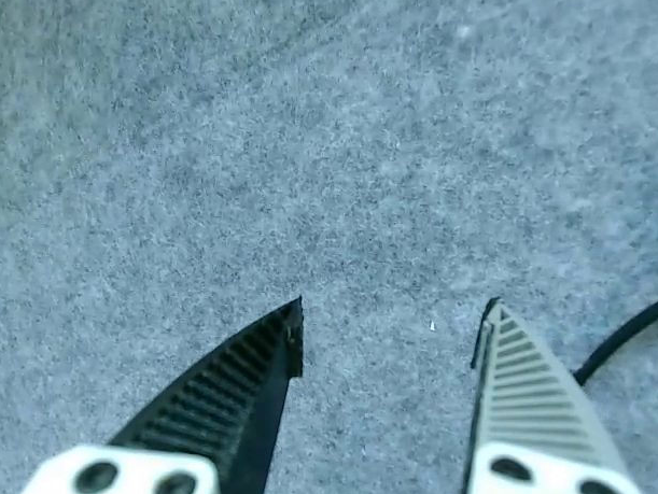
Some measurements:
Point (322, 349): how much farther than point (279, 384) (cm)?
7.4

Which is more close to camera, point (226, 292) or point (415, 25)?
point (415, 25)

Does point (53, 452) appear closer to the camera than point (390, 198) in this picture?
No

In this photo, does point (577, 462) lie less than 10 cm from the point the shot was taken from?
Yes

